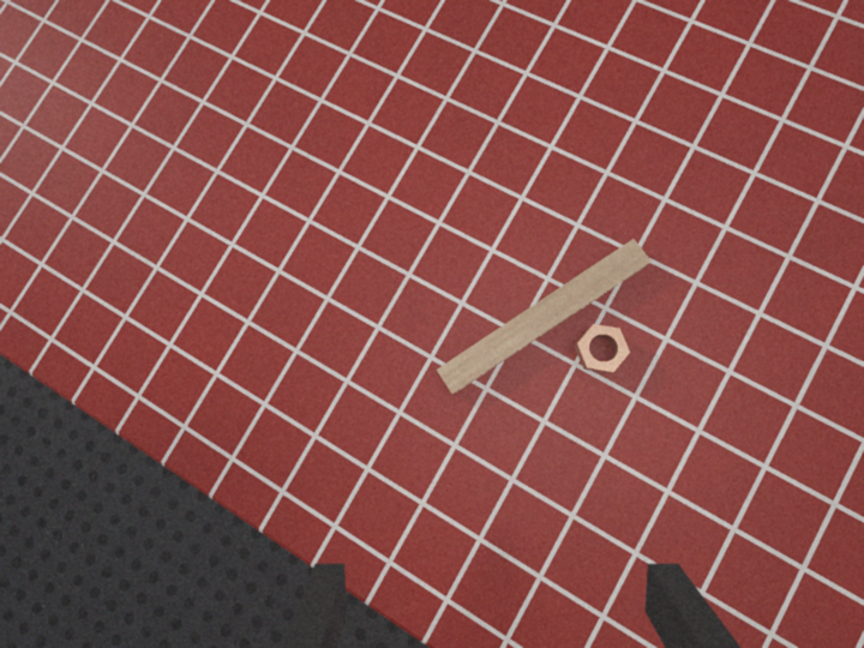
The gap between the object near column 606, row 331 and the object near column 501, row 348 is 0.9 centimetres.
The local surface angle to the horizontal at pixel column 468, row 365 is 0°.
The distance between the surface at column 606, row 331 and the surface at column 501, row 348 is 4.6 centimetres.
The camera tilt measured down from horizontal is 79°.
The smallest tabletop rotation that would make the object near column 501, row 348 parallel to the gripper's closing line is 33°.
